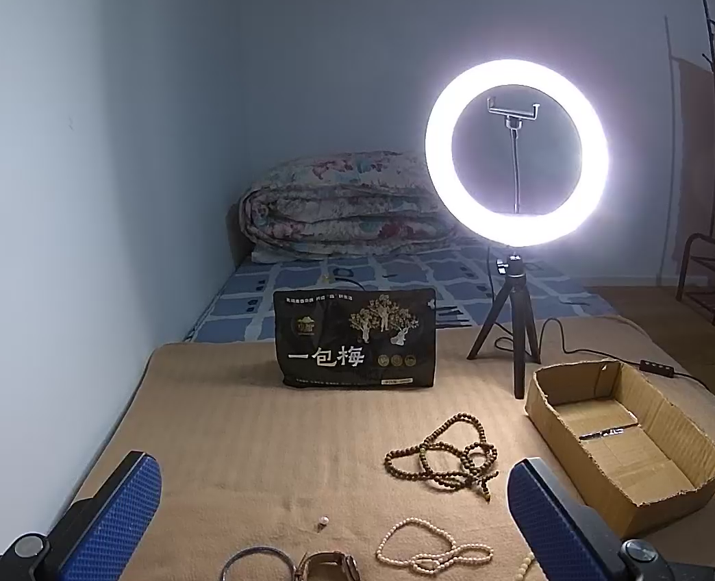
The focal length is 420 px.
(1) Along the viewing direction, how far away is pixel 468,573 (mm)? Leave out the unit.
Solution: 309
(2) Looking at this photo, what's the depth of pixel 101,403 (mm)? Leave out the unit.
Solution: 508
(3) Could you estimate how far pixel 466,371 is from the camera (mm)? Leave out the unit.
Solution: 657
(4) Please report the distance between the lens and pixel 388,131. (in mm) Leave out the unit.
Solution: 1662
